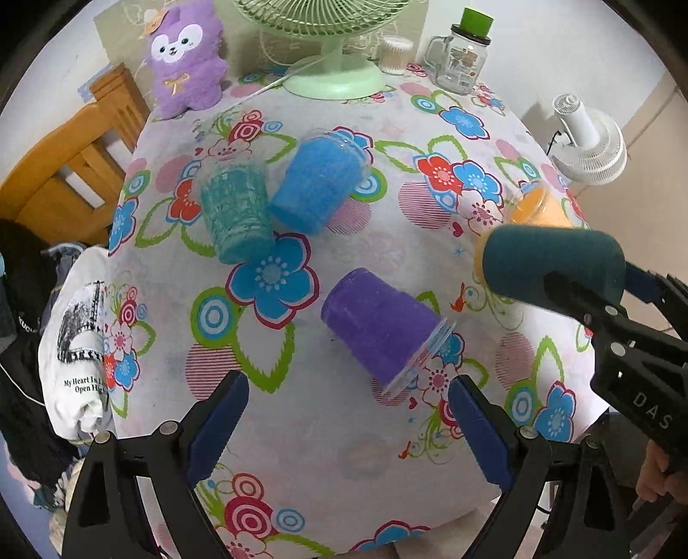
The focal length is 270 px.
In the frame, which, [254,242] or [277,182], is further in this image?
[277,182]

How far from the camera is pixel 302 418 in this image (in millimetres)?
202

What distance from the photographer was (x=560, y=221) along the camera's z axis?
0.209 meters

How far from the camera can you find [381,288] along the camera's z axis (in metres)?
0.179

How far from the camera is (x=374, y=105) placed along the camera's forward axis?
0.315m

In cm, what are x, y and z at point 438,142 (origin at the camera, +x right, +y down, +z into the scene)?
(12.5, -21.4, 29.9)

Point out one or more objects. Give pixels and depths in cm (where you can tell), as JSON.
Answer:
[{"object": "blue cup", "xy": [318, 184], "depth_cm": 20.0}, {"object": "wooden chair", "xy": [72, 171]}, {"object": "purple cup", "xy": [381, 324], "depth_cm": 16.8}, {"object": "purple plush", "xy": [185, 51]}, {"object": "teal-green cup", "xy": [234, 212], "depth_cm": 18.7}, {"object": "glass jar", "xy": [462, 56]}]

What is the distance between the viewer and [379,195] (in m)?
0.264

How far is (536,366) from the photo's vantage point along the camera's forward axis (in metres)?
0.224

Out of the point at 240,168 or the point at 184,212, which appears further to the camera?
the point at 184,212

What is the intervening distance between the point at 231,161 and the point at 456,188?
0.246 meters

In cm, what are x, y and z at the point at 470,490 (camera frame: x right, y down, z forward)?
(12.1, 18.7, 18.7)

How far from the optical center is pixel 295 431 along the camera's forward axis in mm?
198

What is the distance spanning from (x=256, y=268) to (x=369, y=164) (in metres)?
0.172

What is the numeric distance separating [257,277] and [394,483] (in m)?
0.224

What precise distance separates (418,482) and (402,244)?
8.90 inches

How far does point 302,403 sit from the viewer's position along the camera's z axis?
205 mm

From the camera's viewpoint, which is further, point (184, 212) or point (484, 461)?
point (184, 212)
